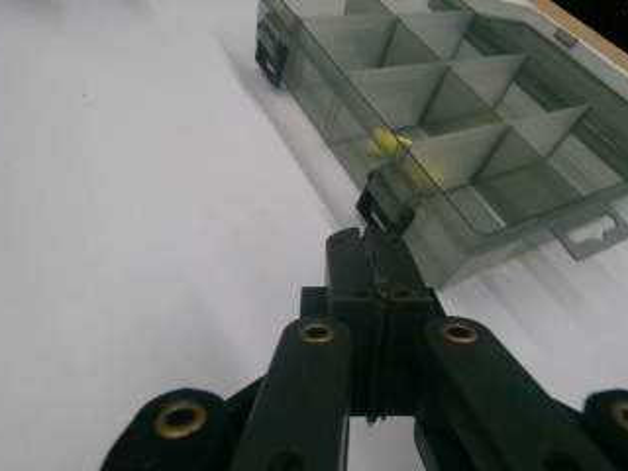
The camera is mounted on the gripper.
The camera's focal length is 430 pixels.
point (x=260, y=336) camera range: 15.3 centimeters
more distant: point (x=193, y=34) or point (x=399, y=191): point (x=193, y=34)
closer one (point (x=185, y=79), the black latch @ (x=385, y=201)): the black latch @ (x=385, y=201)
point (x=291, y=18) distance from lens: 21.4 centimeters
point (x=556, y=387) z-depth: 16.3 centimeters
lens-to-point (x=542, y=130) distance: 21.6 centimeters
est. distance point (x=399, y=191) to the black latch @ (x=385, y=201): 0.8 centimeters
